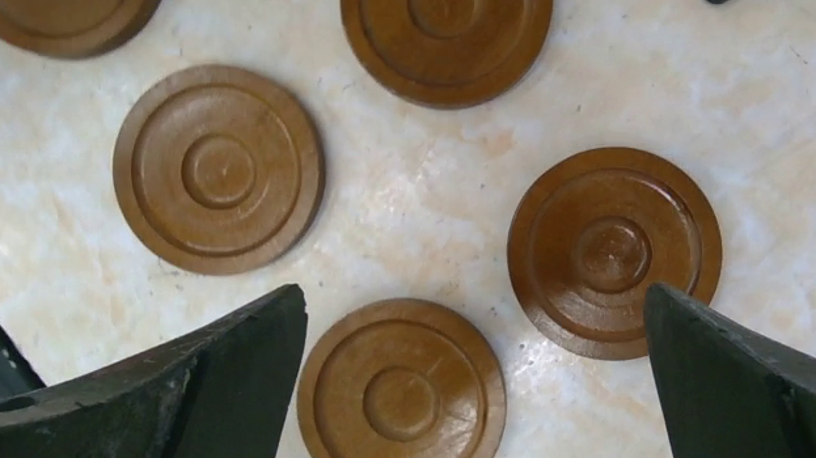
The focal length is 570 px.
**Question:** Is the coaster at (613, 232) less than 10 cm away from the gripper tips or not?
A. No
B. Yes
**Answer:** A

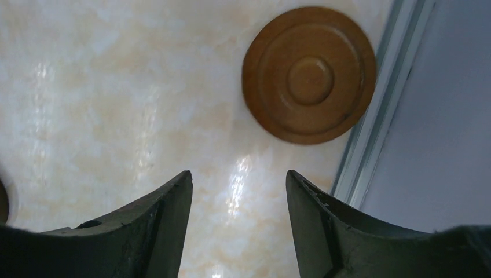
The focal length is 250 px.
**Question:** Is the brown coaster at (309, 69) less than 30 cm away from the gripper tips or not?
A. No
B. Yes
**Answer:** B

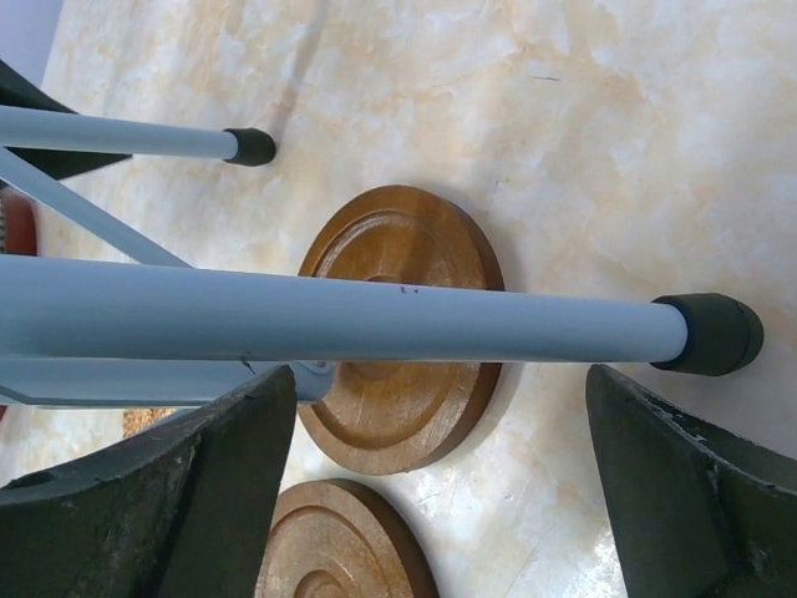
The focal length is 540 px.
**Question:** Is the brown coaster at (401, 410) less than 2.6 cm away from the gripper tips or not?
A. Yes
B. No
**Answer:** B

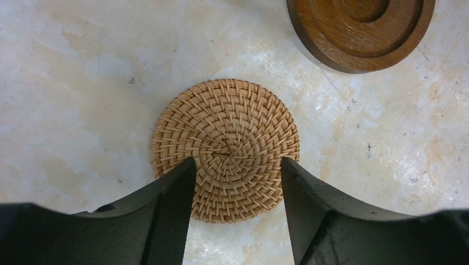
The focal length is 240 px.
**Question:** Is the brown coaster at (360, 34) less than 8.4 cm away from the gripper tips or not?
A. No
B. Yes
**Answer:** A

